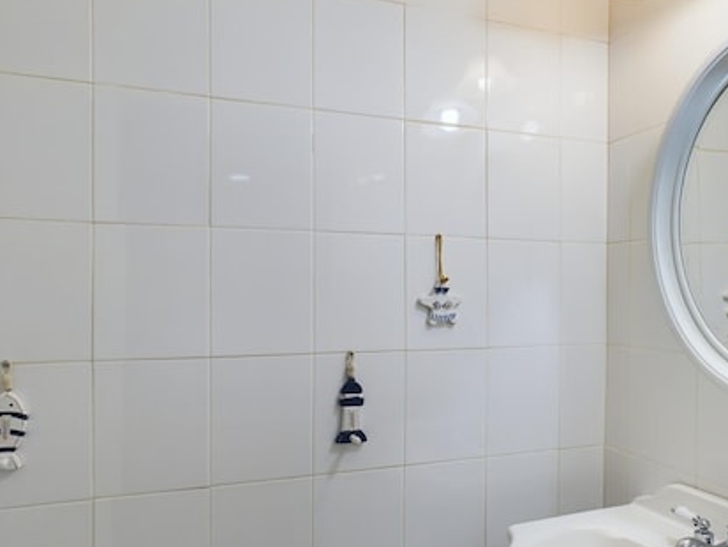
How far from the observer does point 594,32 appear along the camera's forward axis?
4.75 feet

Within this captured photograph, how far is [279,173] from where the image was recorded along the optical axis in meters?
1.19

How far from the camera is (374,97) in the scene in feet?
4.13

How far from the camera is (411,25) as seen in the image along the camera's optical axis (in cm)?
129

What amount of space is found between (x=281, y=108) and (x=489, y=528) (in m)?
1.08

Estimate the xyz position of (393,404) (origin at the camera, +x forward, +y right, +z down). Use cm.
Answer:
(124, 7, 30)

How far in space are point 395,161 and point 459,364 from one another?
49cm

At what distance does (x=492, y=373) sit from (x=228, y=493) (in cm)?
65

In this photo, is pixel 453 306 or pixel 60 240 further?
pixel 453 306

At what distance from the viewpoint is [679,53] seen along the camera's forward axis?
1.23 m

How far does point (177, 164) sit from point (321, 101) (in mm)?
330

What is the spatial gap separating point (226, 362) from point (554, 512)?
2.95 ft

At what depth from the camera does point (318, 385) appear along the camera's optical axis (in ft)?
3.92

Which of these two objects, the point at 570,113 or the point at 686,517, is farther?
the point at 570,113

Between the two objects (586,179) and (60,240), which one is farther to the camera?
(586,179)

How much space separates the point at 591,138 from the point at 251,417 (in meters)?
1.09

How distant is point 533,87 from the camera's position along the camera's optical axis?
1.38 metres

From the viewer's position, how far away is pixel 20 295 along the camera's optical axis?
106cm

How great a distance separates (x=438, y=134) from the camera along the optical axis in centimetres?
130

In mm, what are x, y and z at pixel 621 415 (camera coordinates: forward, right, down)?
(1358, 662, 366)

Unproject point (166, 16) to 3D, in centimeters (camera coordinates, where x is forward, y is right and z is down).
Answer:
(115, -38, -50)
